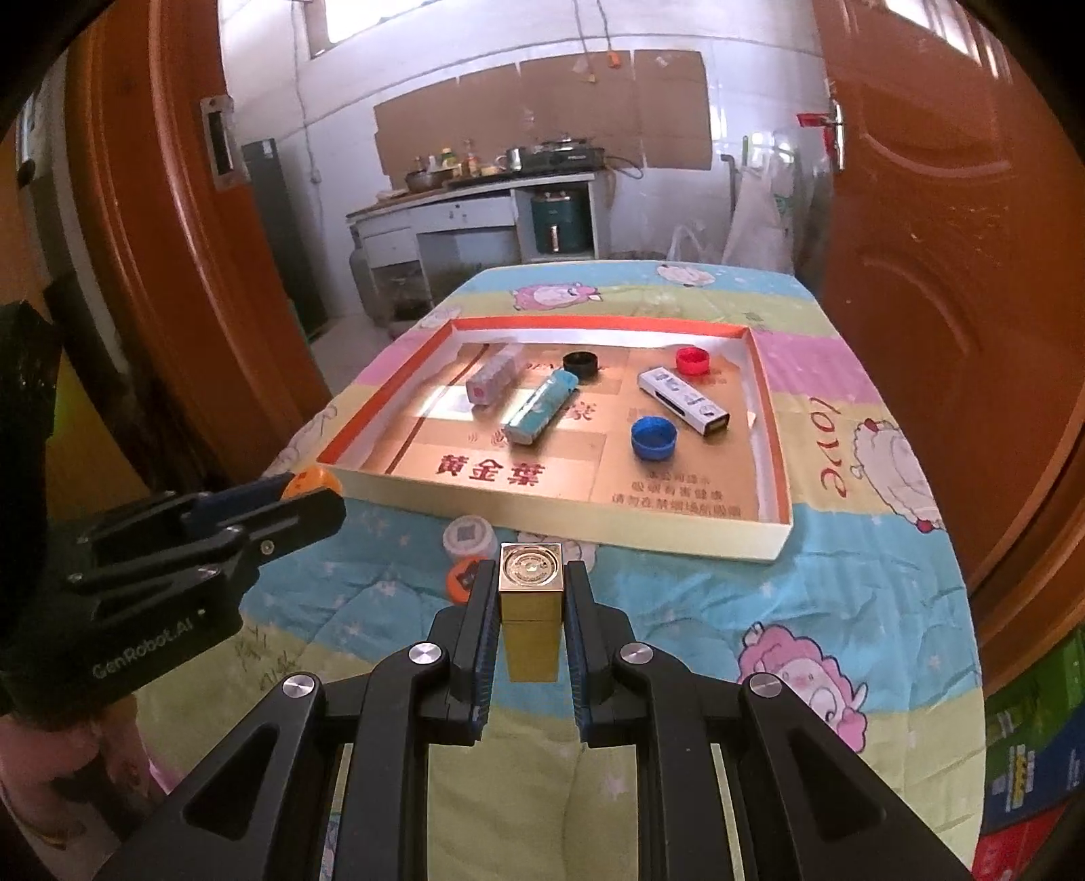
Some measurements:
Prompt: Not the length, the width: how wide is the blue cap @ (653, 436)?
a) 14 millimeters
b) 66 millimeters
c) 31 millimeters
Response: c

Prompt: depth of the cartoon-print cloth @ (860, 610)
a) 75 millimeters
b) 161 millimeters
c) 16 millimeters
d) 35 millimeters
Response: b

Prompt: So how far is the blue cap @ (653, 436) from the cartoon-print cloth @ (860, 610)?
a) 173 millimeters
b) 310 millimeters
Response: a

